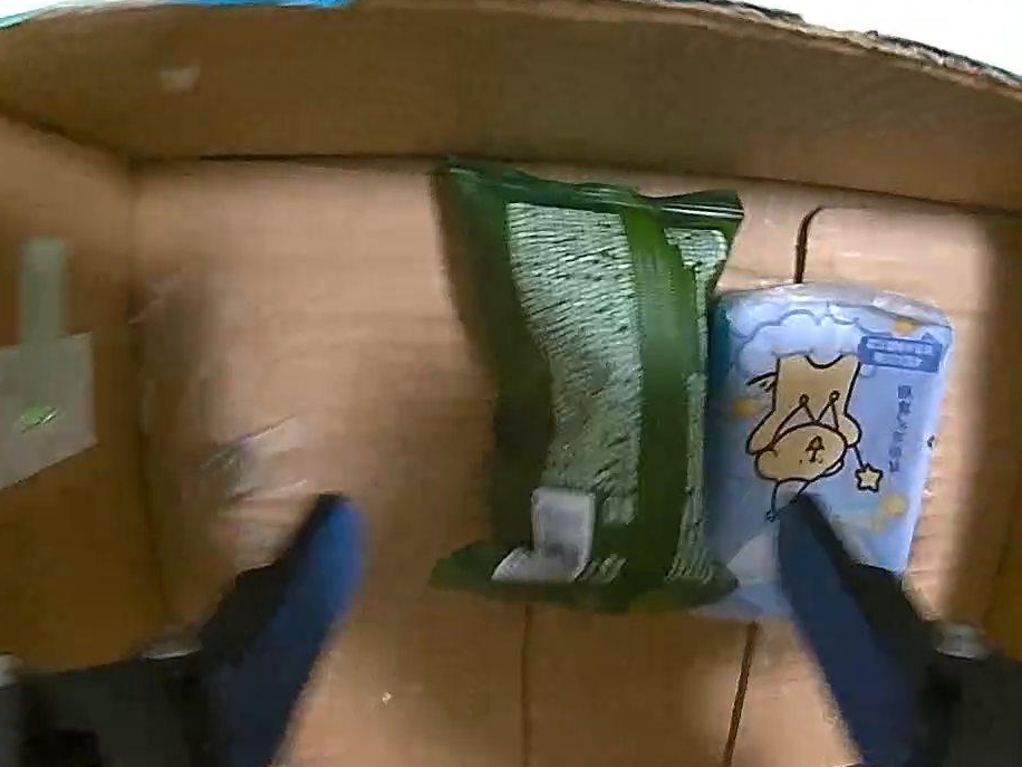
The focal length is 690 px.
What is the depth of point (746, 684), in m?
0.21
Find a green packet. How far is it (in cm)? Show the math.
Position in the image: (590, 280)
Endpoints: (582, 608), (593, 183)
Size in pixels = √((593 − 582)² + (608 − 183)²) = 425 px
Real size ≈ 10.5 cm
Depth = focal length × real size ÷ size in pixels = 690 × 10.5 ÷ 425 = 17.0 cm
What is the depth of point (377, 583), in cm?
18.8
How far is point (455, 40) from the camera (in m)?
0.10
